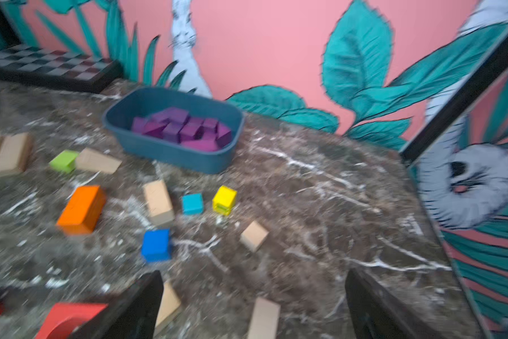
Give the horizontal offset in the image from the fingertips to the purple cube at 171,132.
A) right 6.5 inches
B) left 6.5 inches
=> B) left 6.5 inches
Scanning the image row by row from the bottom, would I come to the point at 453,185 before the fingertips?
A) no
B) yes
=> A) no
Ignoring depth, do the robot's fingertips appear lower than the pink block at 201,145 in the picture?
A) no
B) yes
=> B) yes
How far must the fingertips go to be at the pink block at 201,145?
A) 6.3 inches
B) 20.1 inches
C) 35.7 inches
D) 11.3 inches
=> D) 11.3 inches
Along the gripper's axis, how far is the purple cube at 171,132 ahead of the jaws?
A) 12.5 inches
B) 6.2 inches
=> A) 12.5 inches
